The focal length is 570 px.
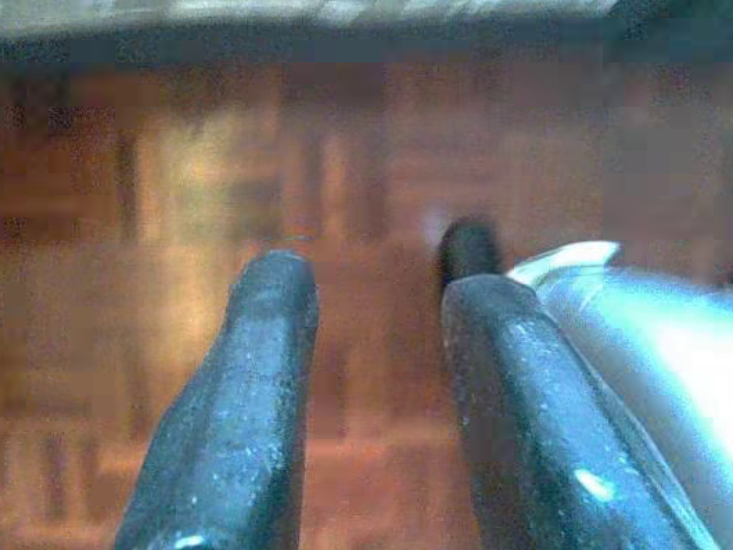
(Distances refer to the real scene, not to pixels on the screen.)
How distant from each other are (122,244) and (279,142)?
0.771 ft

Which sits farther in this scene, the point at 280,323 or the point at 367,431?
the point at 367,431

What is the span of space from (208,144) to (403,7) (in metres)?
0.348

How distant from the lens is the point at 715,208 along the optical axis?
2.177ft

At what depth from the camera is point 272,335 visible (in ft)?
0.226

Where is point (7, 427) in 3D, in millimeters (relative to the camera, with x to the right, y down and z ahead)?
(-478, 203, 721)

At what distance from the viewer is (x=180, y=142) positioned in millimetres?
660

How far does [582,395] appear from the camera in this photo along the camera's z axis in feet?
0.211

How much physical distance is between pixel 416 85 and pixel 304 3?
0.913 feet

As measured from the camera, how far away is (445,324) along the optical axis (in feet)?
0.351

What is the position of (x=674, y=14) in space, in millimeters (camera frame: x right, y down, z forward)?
(240, -204, 439)

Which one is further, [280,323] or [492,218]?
[492,218]

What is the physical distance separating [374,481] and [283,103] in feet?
1.567

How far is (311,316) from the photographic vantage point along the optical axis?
0.088 meters

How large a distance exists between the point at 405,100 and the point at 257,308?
2.003 ft

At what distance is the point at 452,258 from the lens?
0.644 metres

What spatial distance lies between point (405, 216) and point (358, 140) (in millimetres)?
106

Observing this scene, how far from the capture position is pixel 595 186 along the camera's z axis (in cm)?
65.9

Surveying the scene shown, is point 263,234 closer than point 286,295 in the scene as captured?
No

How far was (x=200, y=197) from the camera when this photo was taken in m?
0.670

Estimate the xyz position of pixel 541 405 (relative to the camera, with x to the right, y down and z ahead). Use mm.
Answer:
(20, 15, 64)
